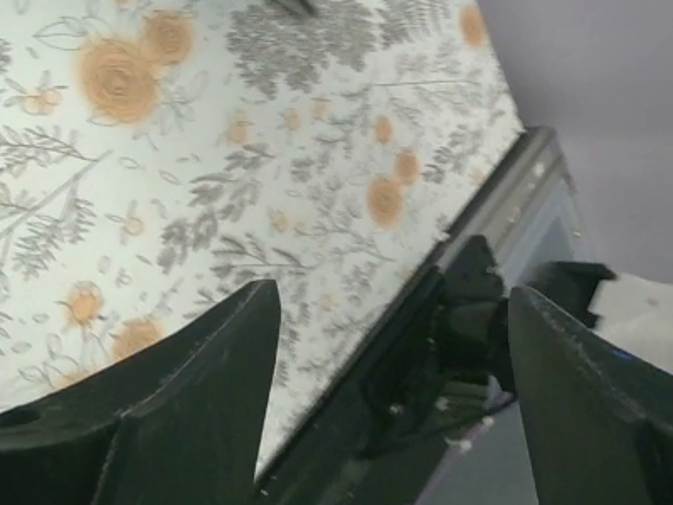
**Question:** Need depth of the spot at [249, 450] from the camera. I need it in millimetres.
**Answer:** 125 mm.

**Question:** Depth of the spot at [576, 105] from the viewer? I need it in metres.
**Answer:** 0.667 m.

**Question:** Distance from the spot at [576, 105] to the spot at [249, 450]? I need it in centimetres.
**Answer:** 63.3 cm.

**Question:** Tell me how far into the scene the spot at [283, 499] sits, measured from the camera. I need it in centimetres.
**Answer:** 43.0 cm.

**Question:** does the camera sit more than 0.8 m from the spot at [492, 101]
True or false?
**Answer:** False.

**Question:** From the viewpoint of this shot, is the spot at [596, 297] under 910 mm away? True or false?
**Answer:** True.

